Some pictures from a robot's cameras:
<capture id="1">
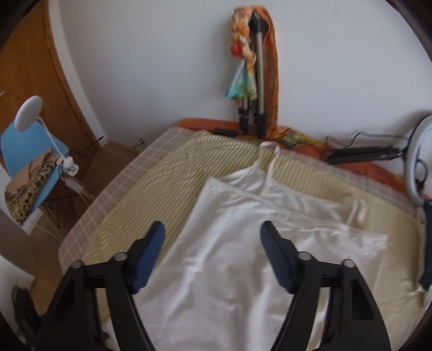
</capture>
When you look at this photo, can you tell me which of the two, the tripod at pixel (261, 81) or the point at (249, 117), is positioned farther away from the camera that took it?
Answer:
The point at (249, 117)
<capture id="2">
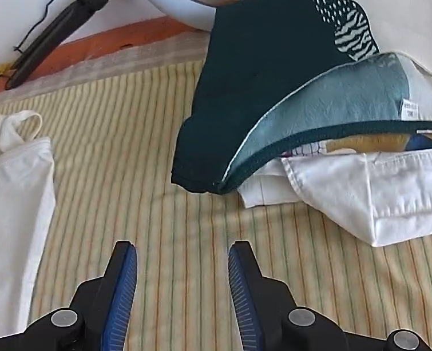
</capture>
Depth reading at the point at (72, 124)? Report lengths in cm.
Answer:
~31.8 cm
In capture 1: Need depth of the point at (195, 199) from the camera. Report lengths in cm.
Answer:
~29.9 cm
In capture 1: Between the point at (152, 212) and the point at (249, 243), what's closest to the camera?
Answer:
The point at (249, 243)
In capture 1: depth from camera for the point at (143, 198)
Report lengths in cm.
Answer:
~32.5 cm
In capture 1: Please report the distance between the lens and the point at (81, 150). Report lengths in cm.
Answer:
~102.1 cm
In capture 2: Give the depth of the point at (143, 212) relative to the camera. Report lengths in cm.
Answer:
~24.3 cm
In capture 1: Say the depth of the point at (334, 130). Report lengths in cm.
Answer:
~30.8 cm
